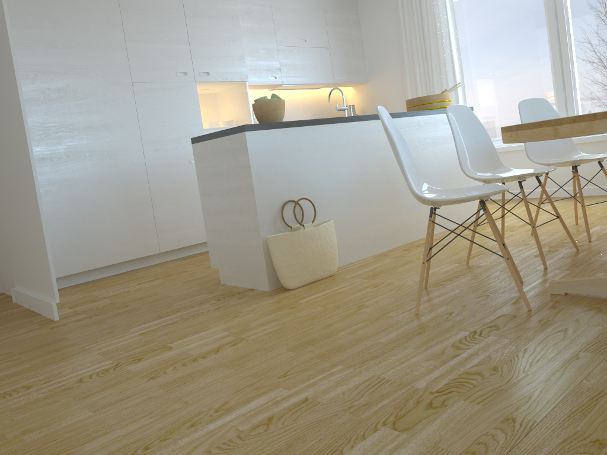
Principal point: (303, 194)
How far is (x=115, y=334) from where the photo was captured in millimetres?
2559

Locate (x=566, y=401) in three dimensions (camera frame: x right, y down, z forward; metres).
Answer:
(0.68, 0.53, 1.35)

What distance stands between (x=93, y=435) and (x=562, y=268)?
2182mm

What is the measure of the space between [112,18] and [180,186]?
149 cm

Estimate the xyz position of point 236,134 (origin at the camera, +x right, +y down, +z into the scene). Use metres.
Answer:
(-0.38, -0.34, 2.98)

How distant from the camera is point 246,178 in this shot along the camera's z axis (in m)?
2.98

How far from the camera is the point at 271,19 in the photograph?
564 centimetres

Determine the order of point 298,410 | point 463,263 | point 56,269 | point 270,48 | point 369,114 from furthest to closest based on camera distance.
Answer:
point 369,114 → point 270,48 → point 56,269 → point 463,263 → point 298,410

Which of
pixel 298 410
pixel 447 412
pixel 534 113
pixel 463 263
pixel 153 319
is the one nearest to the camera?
pixel 447 412

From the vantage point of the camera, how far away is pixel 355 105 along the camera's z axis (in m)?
6.83

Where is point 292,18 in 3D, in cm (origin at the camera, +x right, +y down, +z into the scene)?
(-12, -196, 584)

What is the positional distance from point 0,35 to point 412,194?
8.29ft

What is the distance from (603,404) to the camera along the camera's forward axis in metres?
1.31

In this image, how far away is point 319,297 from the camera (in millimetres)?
2689

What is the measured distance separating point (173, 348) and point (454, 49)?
15.0ft

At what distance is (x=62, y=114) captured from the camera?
400cm

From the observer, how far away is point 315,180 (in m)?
3.24

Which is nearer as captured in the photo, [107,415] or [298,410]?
[298,410]

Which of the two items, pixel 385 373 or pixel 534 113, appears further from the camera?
pixel 534 113

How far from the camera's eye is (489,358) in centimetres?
167

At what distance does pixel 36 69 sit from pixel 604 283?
3.87 meters

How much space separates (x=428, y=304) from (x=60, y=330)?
1.92 m

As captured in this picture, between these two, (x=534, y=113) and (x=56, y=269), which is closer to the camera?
(x=534, y=113)
